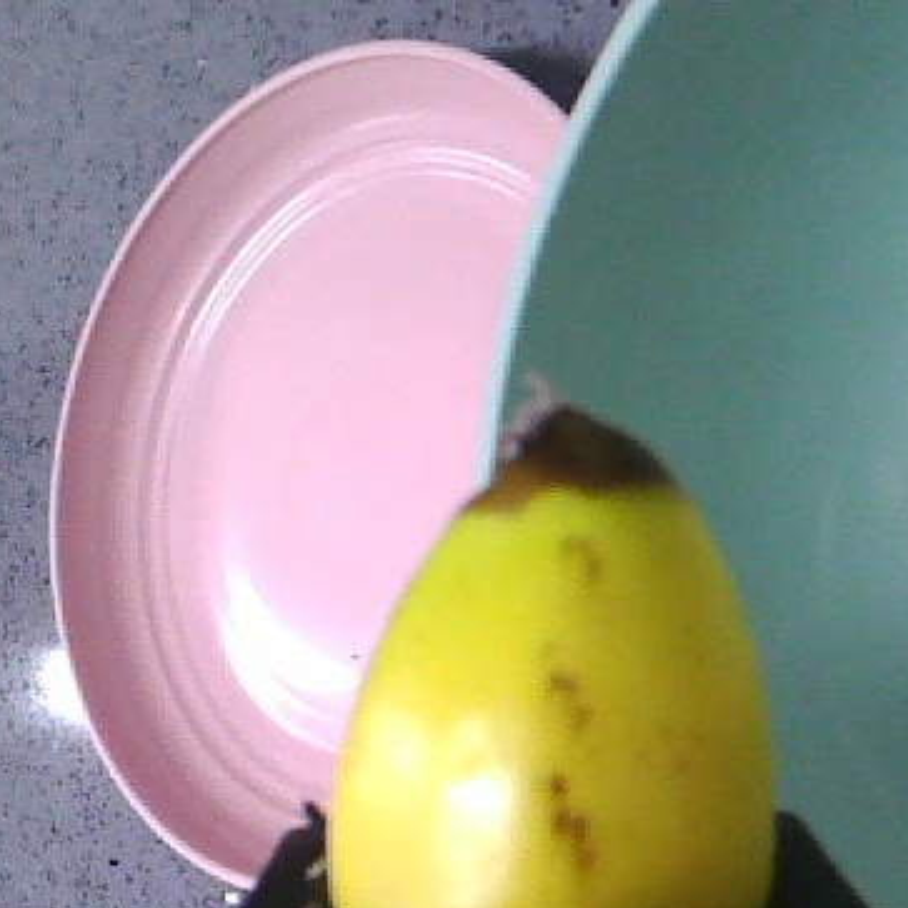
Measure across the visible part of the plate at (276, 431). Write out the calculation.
Physical size ≈ 20.0 cm
Edge pixels: (109, 764), (445, 49)
Apparent size = √((445 − 109)² + (764 − 49)²) = 790 px
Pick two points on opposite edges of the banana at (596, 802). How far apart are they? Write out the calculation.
Physical size ≈ 3.3 cm
Edge pixels: (333, 802), (771, 802)
Apparent size = 771 − 333 = 438 px
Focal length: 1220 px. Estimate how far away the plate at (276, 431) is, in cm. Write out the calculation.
Distance = focal length × physical size / apparent size = 1220 × 20.0 / 790 = 30.9 cm
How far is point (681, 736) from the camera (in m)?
0.086
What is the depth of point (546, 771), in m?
0.083
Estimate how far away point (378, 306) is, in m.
0.311
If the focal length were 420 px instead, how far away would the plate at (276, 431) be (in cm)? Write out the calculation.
Distance = focal length × physical size / apparent size = 420 × 20.0 / 790 = 10.6 cm
